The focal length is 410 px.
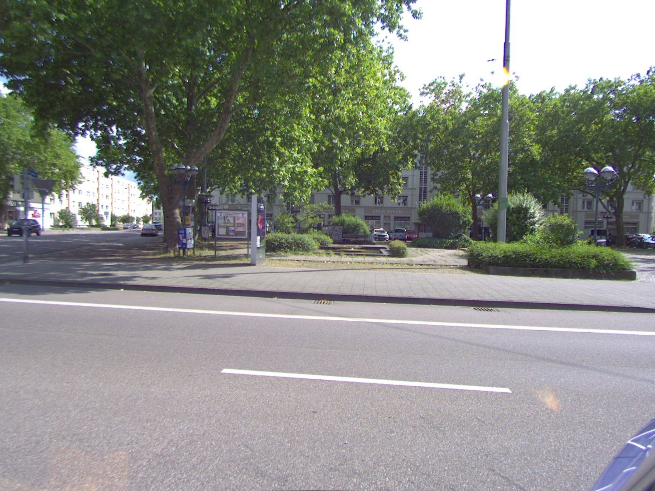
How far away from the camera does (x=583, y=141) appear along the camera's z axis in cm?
4651

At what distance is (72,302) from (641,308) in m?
11.8

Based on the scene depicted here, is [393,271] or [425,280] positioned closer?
[425,280]

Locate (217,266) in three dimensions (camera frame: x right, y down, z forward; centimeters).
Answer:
(-369, 67, 1357)

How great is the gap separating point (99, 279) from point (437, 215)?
81.8 ft

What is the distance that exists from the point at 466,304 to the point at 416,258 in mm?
9061

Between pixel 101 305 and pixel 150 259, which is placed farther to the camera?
pixel 150 259

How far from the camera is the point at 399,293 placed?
951 centimetres

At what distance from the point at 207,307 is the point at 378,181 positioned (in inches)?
1625

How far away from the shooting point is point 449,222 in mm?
31689

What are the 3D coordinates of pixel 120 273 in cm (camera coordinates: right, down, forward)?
(-607, 78, 1175)

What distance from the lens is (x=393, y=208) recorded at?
66.2 metres

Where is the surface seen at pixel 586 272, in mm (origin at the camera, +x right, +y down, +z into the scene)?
(8460, 851, 13585)

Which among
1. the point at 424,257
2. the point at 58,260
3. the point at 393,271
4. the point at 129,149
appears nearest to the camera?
the point at 393,271

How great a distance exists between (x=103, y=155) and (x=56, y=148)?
20.0 meters

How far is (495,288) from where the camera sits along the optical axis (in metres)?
10.4

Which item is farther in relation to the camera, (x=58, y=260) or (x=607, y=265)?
(x=58, y=260)

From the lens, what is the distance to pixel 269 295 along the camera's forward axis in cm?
960

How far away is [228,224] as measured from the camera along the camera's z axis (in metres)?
16.6

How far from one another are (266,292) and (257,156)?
1668 cm

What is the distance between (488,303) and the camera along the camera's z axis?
919 cm

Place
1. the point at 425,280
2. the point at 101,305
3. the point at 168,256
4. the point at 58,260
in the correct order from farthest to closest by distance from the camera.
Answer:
the point at 168,256 → the point at 58,260 → the point at 425,280 → the point at 101,305

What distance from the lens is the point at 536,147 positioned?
3726 cm
